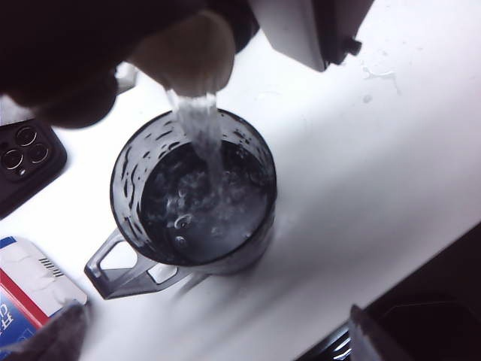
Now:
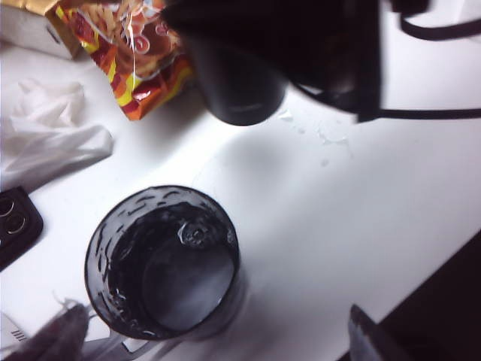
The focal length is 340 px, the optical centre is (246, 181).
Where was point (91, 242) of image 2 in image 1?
[116, 164]
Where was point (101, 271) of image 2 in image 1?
[127, 197]
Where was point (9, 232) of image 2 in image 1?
[33, 162]
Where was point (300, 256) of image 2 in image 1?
[334, 197]
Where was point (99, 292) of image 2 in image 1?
[126, 217]
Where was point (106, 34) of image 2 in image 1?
out of view
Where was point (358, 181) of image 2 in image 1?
[403, 120]
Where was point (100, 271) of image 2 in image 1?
[126, 197]
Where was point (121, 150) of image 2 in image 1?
[145, 80]
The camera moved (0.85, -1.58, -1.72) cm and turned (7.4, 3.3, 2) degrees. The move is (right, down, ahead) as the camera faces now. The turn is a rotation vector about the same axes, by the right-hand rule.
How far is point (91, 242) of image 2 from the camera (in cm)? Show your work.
Match in image 1: (116, 164)
Lens distortion: small
Without the rotation = (116, 164) rotated by (-7.4, -3.3, -2) degrees = (93, 213)
Parallax in y = 213 - 242 = -29 px
Pixels from centre = 213 - 181 = 32 px
Depth = (focal length * move down - pixels from centre * move ahead) / parallax = (340 * (-1.58) - 32 * (-1.72)) / (-29) = (-537.2 - (-55.04)) / (-29) = -482.16 / (-29) = 16.6 cm
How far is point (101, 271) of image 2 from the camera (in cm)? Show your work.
Match in image 1: (127, 197)
Lens distortion: small
Without the rotation = (127, 197) rotated by (-7.4, -3.3, -2) degrees = (104, 247)
Parallax in y = 247 - 271 = -24 px
Pixels from centre = 247 - 181 = 66 px
Depth = (focal length * move down - pixels from centre * move ahead) / parallax = (340 * (-1.58) - 66 * (-1.72)) / (-24) = (-537.2 - (-113.52)) / (-24) = -423.68 / (-24) = 17.7 cm
